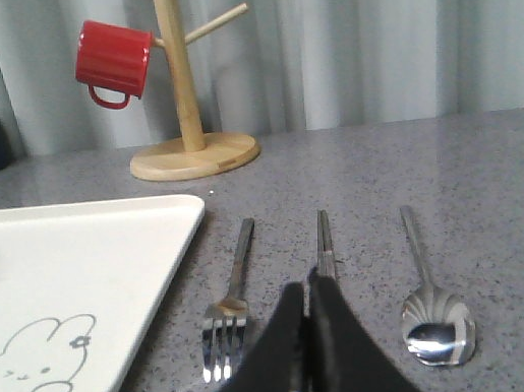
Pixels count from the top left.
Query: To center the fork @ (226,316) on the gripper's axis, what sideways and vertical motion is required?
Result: 4.4 centimetres left and 9.2 centimetres down
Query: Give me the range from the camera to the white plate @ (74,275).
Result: 35.8 centimetres
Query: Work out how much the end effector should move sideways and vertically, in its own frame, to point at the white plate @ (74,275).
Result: 16.5 centimetres left and 11.8 centimetres down
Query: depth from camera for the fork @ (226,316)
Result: 26.8 centimetres
